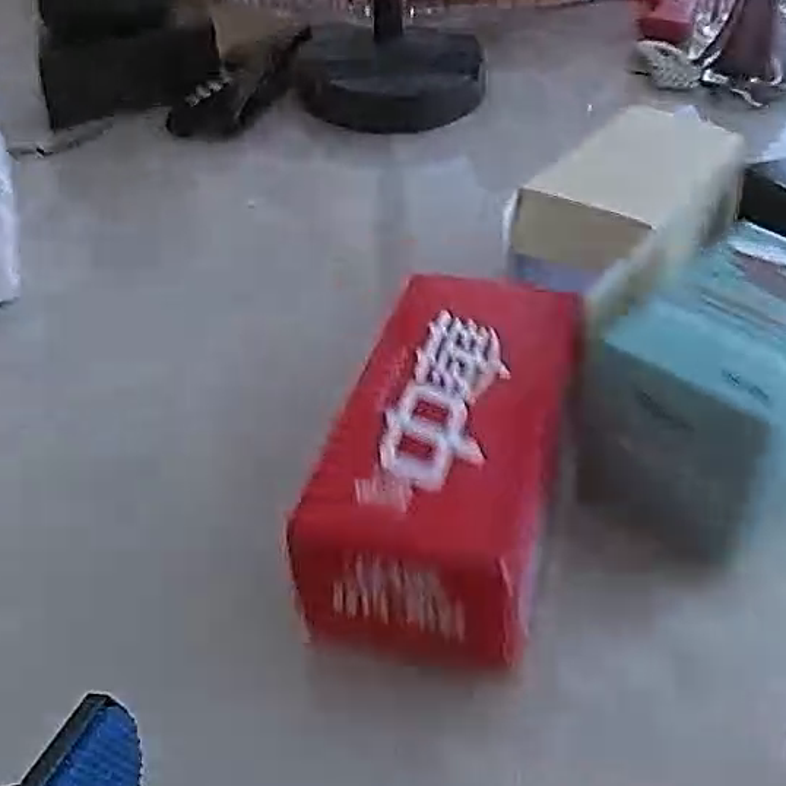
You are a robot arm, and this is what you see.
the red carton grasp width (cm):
4.9
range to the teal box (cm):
19.0
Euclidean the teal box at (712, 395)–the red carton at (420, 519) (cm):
6.9
